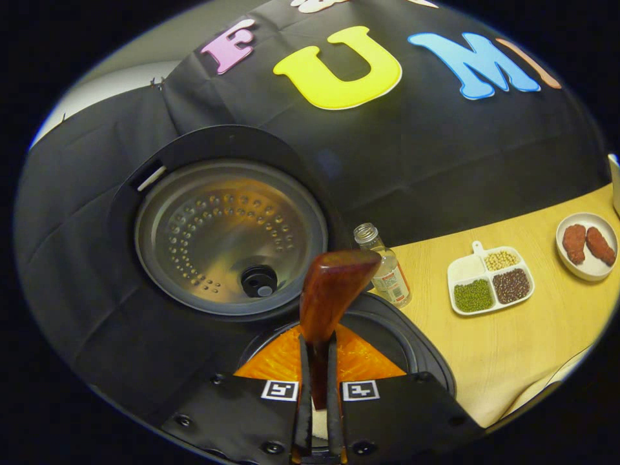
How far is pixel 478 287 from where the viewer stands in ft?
0.87

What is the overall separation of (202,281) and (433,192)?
55.9cm

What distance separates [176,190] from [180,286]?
129 mm

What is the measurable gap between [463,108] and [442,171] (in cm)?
21.9

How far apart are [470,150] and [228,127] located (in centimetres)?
55.1

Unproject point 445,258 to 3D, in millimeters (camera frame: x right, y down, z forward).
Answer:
(313, 68, 399)

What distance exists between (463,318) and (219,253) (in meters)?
0.38

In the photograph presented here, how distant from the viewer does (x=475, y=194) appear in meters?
0.41

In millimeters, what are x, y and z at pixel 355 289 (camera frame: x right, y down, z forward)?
(20, 28, 85)

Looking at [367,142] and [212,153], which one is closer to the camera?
[212,153]

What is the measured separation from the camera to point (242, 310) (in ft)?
0.77

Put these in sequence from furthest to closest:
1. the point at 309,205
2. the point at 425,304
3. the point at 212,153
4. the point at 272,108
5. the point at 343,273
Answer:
the point at 272,108 → the point at 425,304 → the point at 309,205 → the point at 212,153 → the point at 343,273

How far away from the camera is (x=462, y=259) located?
1.151ft

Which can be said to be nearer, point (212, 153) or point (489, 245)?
point (212, 153)

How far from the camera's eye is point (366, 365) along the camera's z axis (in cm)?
8.0

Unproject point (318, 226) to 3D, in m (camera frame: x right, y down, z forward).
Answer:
(0.009, -0.007, 0.207)

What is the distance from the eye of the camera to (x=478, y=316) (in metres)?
0.22

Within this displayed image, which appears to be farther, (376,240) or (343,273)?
(376,240)

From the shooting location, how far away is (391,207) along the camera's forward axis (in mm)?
551

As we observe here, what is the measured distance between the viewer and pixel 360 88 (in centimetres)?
40.0

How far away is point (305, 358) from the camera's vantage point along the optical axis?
0.09 meters

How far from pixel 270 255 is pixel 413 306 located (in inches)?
11.79

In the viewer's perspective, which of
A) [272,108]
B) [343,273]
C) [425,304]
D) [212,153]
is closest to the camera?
[343,273]
